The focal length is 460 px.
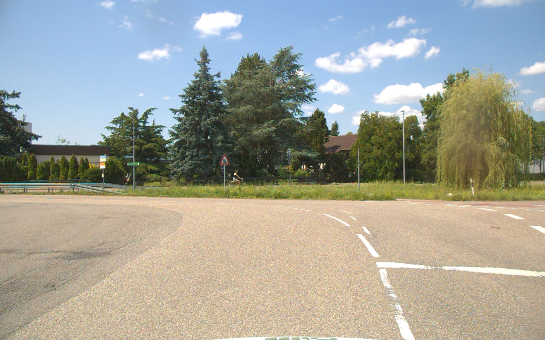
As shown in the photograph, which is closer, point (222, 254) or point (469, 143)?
point (222, 254)

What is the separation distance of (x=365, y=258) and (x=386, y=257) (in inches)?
16.8

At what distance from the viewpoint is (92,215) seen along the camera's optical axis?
15.0 metres

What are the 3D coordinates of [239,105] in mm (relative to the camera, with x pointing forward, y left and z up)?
(58706, 4816, 7540)

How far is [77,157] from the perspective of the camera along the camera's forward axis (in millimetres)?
53494

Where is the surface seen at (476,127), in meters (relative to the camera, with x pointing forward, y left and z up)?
(36.22, -15.74, 3.04)

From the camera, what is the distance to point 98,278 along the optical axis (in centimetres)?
648

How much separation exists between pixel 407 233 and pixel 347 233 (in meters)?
1.45

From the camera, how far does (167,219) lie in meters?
13.5

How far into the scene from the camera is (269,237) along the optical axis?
33.1 ft

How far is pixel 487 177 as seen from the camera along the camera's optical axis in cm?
3373

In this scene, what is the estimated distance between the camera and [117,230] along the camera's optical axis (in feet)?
36.7

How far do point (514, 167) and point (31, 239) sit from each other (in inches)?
1385

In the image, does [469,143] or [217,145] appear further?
[217,145]

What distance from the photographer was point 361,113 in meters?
60.6

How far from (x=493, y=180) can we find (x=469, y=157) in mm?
2395

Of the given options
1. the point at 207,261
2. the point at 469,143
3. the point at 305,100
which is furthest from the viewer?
the point at 305,100

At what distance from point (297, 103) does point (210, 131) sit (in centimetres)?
1214

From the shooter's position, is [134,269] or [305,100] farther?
[305,100]

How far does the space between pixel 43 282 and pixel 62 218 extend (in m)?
8.78

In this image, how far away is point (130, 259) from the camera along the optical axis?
7784 millimetres

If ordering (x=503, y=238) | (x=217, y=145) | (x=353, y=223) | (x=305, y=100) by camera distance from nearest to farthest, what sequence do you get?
(x=503, y=238) → (x=353, y=223) → (x=217, y=145) → (x=305, y=100)

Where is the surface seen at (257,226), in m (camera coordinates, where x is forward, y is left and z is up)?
(11.77, 0.50, -1.46)
